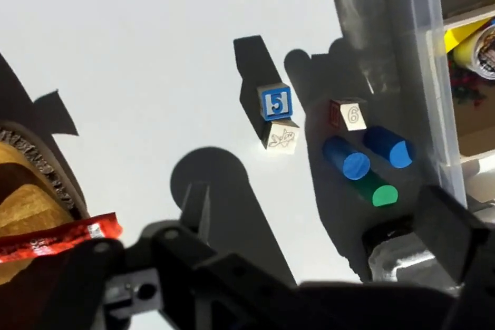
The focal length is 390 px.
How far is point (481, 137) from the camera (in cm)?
41.1
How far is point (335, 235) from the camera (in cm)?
48.1
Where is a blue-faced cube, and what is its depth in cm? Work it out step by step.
Position in the image: (274, 94)
Edges: (273, 84), (278, 118)
Size in pixels = sqrt((278 - 273)^2 + (118 - 84)^2) = 34 px
True size: about 3.5 cm
Distance = focal length * true size / size in pixels = 390 * 3.5 / 34 = 40.1 cm
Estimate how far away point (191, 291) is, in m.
0.099
